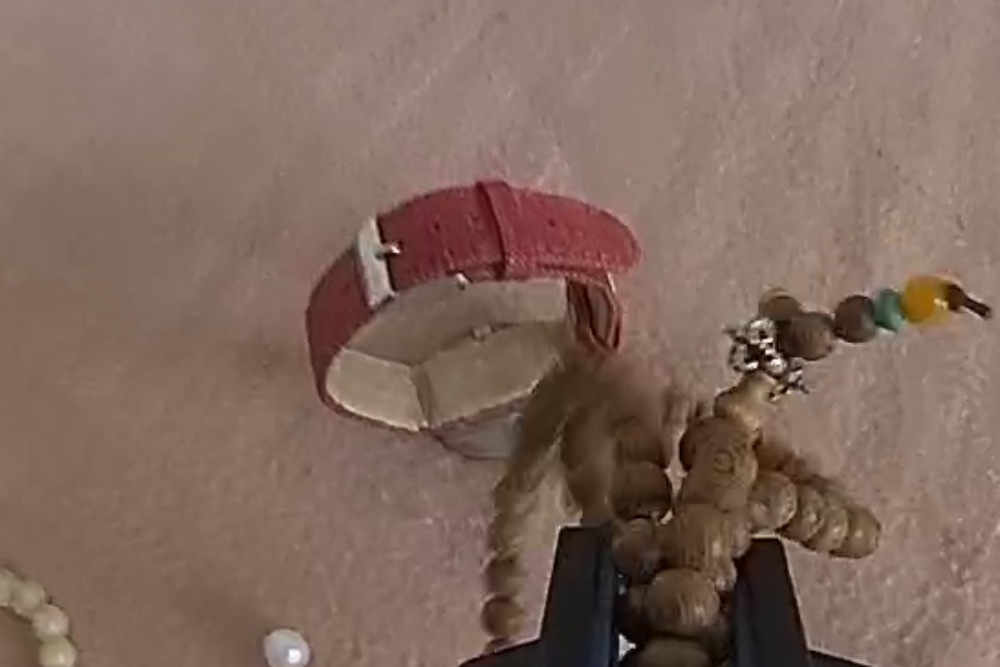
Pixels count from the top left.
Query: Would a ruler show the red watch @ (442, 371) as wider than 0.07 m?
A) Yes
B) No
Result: B
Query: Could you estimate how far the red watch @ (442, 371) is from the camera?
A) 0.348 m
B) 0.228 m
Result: B
